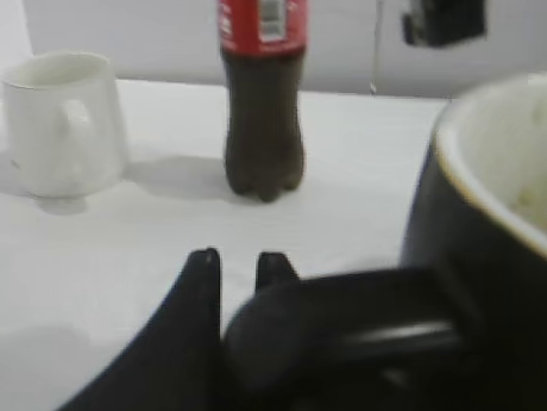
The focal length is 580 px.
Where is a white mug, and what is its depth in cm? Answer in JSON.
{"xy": [70, 120], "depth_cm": 40.7}
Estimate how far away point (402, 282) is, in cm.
7.2
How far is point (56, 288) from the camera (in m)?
0.354
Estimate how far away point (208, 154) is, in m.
0.509
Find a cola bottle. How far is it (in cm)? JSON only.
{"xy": [262, 89], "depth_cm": 40.1}
